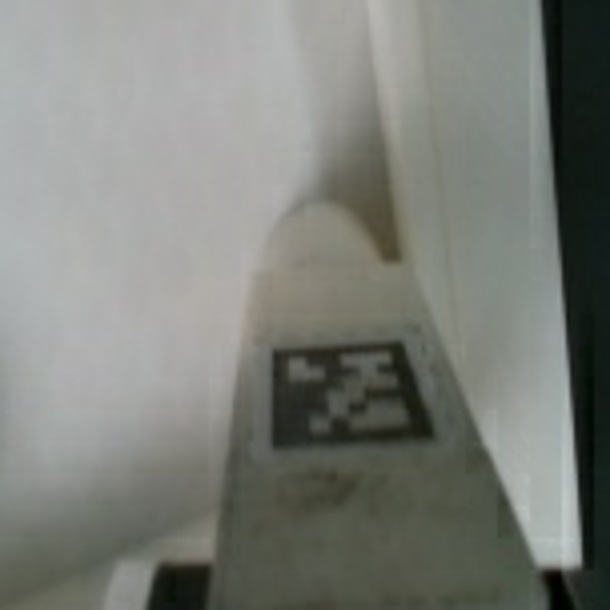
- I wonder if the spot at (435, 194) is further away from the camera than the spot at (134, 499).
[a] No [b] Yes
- a
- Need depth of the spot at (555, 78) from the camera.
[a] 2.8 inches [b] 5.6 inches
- b
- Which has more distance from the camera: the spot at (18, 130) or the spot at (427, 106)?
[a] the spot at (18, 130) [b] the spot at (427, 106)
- a
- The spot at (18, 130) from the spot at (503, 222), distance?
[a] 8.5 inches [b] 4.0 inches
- b
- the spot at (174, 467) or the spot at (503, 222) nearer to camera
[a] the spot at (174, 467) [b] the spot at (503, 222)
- b
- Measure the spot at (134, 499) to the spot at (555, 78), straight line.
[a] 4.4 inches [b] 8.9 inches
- a
